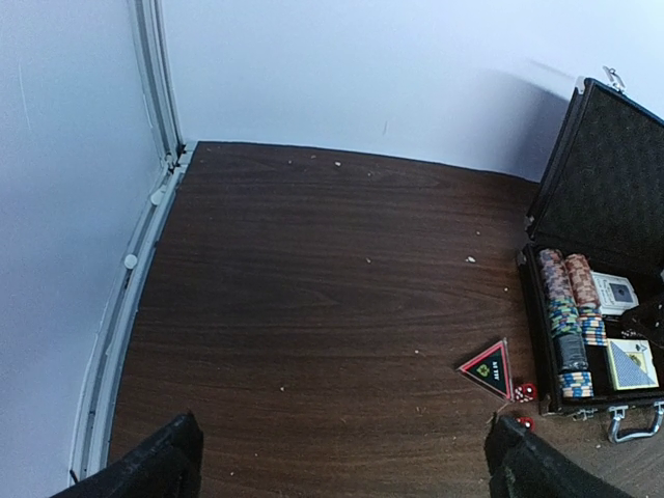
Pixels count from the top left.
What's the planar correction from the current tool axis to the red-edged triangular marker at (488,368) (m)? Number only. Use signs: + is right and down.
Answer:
[0.144, 0.143]
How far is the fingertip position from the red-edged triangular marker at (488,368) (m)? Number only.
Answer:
0.272
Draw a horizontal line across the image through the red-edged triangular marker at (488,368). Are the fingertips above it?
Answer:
no
